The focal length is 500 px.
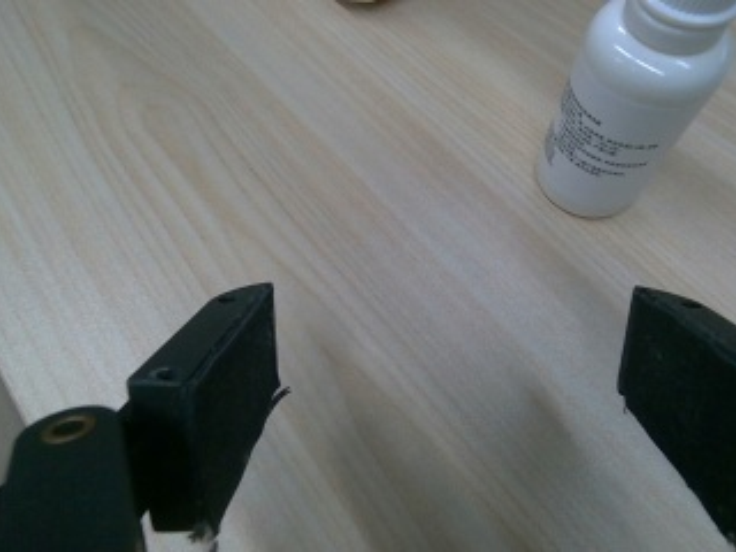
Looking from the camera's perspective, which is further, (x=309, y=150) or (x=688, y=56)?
(x=309, y=150)

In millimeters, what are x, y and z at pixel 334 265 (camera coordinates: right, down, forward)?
(-9, -3, 137)

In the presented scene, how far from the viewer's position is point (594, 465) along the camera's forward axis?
0.369 ft

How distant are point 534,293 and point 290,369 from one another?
0.067 metres

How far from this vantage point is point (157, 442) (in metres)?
0.065

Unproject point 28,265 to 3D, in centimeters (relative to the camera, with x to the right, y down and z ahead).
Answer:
(-9.3, -0.3, 14.2)

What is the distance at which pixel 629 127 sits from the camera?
10.7 cm

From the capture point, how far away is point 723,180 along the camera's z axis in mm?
145

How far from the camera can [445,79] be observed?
0.165 meters

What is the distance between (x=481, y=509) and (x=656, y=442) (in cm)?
4.4

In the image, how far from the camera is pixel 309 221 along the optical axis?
0.144 m

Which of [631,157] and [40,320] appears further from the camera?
[40,320]

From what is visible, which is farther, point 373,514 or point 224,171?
point 224,171

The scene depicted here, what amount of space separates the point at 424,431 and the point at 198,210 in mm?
88

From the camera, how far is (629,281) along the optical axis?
13.2 cm

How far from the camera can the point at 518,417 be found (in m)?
0.118

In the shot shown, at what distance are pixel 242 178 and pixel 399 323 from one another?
0.213ft
